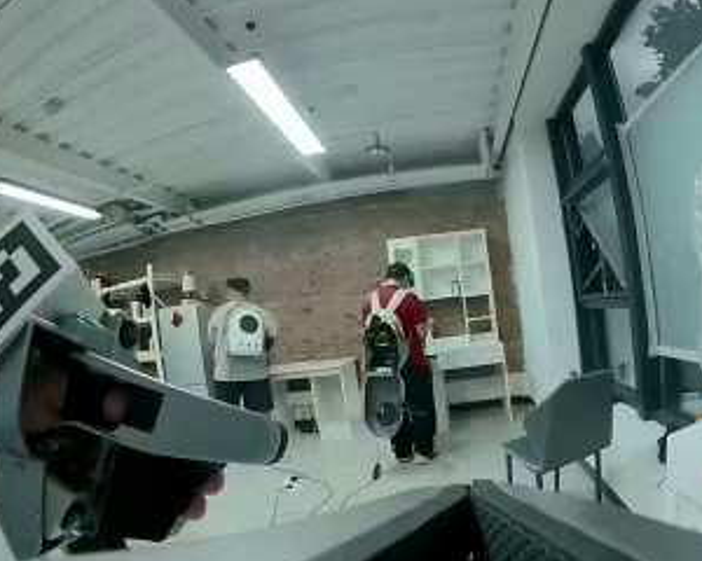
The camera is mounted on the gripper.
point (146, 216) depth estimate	11.0 ft
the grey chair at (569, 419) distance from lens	3.1 ft
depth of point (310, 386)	9.6 ft
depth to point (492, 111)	6.9 ft
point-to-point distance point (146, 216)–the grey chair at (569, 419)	12.1 ft
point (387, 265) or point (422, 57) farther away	point (387, 265)
